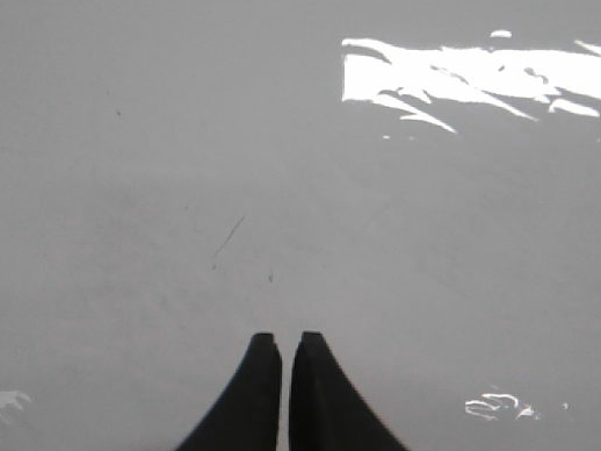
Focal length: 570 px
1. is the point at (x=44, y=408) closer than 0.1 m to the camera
No
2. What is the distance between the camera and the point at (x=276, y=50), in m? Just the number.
0.204
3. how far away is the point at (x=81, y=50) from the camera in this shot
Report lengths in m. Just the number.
0.203
